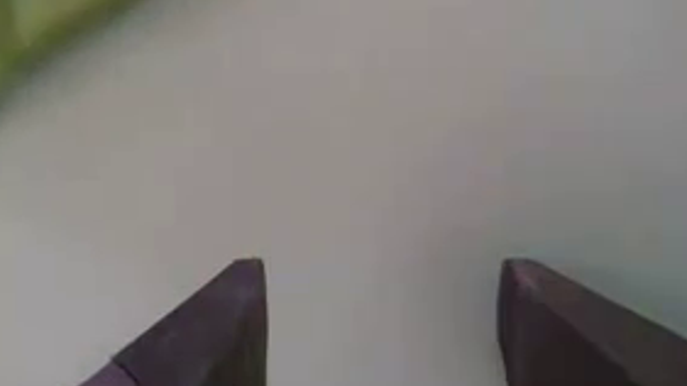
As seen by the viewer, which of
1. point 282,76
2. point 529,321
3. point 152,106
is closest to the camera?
point 529,321

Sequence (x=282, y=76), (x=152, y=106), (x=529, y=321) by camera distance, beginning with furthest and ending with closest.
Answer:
(x=152, y=106), (x=282, y=76), (x=529, y=321)

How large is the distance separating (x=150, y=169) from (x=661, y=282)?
0.344ft

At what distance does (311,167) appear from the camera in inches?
5.50

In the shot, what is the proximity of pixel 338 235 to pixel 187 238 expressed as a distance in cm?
4.0

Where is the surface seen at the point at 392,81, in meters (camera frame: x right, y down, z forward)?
(0.008, -0.018, 0.127)

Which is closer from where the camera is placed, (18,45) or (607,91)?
(607,91)

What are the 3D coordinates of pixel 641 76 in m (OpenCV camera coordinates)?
(0.039, -0.015, 0.103)

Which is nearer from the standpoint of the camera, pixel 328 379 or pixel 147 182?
pixel 328 379

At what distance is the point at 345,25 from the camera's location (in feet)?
0.433

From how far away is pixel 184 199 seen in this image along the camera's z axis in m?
0.162

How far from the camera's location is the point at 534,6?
0.365 ft

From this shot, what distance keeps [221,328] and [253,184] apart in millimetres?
71

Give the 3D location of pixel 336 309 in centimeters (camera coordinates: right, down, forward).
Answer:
(-0.1, 2.0, 14.0)

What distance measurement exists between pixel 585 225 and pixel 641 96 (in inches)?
0.75

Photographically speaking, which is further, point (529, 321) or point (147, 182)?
point (147, 182)

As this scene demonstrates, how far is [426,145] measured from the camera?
0.125 m

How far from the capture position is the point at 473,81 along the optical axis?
0.118 meters

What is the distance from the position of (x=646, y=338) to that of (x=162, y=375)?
0.048 metres

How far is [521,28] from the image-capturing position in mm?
113

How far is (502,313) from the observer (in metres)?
0.108

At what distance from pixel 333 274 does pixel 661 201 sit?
0.188ft

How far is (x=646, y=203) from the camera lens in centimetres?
10.5
